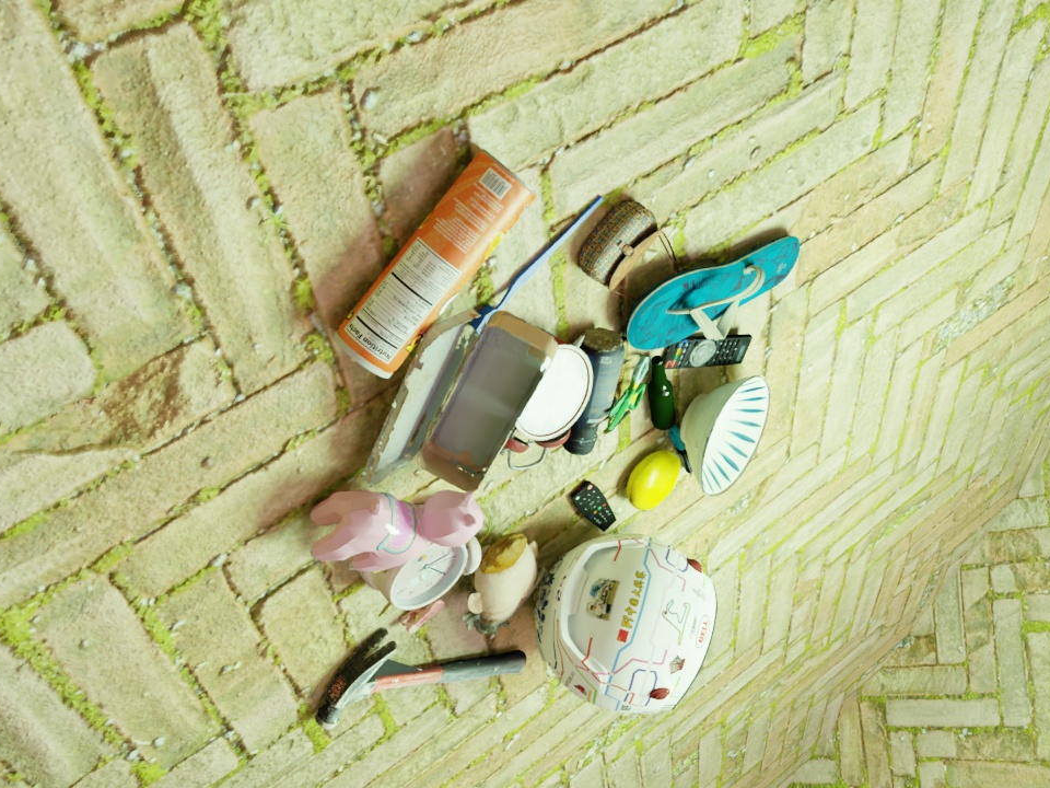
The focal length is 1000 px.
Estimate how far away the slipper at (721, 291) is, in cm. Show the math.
Edge pixels: (626, 326), (793, 266)
Physical size across the line of sight ≈ 21.4 cm
Size in the image = √((793 − 626)² + (326 − 266)²) = 177 px
Depth = focal length × physical size / size in the image = 1000 × 21.4 / 177 = 120.9 cm
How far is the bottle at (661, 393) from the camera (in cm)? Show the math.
Edge pixels: (656, 355), (666, 430)
Physical size across the line of sight ≈ 9.5 cm
Size in the image = √((666 − 656)² + (430 − 355)²) = 76 px
Depth = focal length × physical size / size in the image = 1000 × 9.5 / 76 = 125.0 cm
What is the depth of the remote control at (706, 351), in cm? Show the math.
Edge pixels: (662, 354), (747, 348)
Physical size across the line of sight ≈ 11.0 cm
Size in the image = √((747 − 662)² + (354 − 348)²) = 85 px
Depth = focal length × physical size / size in the image = 1000 × 11.0 / 85 = 129.4 cm
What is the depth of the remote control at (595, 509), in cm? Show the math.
Edge pixels: (574, 488), (612, 524)
Physical size across the line of sight ≈ 7.1 cm
Size in the image = √((612 − 574)² + (524 − 488)²) = 52 px
Depth = focal length × physical size / size in the image = 1000 × 7.1 / 52 = 136.5 cm
